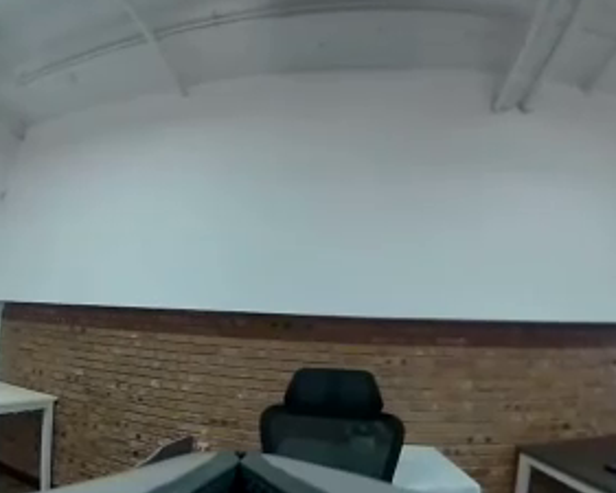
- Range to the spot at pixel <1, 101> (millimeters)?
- 2088 millimeters
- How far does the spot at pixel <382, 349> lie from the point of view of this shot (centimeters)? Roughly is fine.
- 173 centimeters
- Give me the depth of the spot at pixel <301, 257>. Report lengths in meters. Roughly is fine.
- 1.79 meters
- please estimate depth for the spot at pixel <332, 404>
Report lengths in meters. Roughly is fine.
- 1.12 meters
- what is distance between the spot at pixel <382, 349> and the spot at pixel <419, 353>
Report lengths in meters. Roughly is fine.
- 0.20 meters
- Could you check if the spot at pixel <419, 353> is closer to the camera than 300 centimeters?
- Yes
